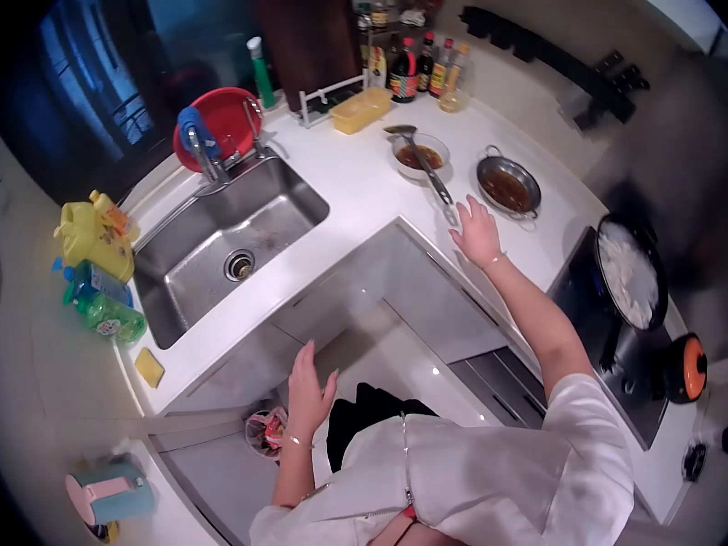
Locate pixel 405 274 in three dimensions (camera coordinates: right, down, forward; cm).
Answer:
(14.8, 0.7, 98.2)

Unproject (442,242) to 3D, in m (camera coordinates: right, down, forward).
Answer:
(0.191, -0.075, 0.661)

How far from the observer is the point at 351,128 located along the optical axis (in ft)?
2.64

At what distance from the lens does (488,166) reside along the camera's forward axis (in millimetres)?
675

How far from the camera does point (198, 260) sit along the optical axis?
85.5 cm

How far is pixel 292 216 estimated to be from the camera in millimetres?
923

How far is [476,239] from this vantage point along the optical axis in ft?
1.57

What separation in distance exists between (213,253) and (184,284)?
0.16m

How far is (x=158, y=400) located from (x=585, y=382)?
81.4 centimetres

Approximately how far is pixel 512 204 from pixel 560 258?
206 mm

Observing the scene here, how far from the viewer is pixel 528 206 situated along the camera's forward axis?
69.4cm

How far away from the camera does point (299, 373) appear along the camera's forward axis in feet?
1.42

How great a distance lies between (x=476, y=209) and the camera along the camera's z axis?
1.635 feet

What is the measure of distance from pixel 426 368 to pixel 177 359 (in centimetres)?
116.2

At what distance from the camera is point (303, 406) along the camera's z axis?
1.320 feet

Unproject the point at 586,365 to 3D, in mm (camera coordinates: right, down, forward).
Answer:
(294, 121, 268)
